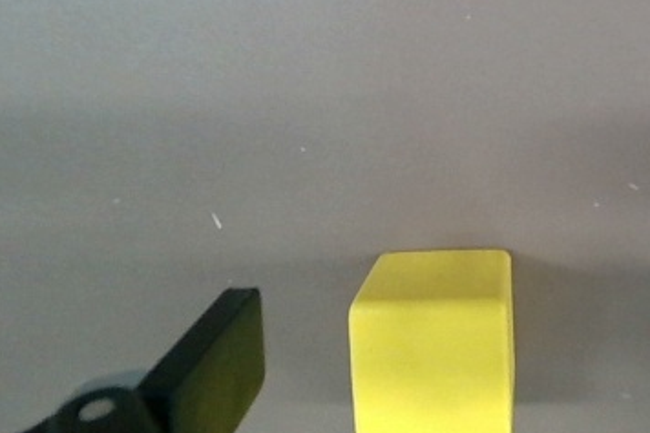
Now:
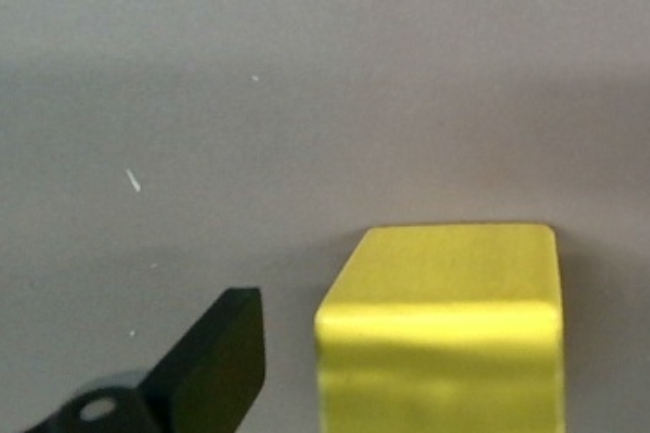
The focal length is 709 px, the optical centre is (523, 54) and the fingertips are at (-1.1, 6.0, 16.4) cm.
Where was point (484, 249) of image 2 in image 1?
[461, 267]
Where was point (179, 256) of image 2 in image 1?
[219, 277]
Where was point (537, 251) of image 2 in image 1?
[496, 268]
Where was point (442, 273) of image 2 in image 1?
[433, 283]
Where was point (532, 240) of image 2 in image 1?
[493, 260]
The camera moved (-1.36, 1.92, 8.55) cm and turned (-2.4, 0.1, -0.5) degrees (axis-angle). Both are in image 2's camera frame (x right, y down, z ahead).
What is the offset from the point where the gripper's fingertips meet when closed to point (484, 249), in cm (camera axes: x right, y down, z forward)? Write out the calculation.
Match in image 1: (461, 267)
Lens distortion: small, but there's too little parallax to triangulate reliably
Depth ≈ 17.2 cm
Right of the camera = (x - centre x) · depth / focal length = (484 - 523) · 17.2 / 709 = -0.9 cm
Down from the camera = (y - centre y) · depth / focal length = (249 - 54) · 17.2 / 709 = 4.7 cm
From the fingertips = (right, down, depth) - fingertips = (-0.9, 4.7, 17.2) - (-1.1, 6.0, 16.4) = (0.2, -1.3, 0.8) cm
If I closed now, would that point be between the fingertips? maybe
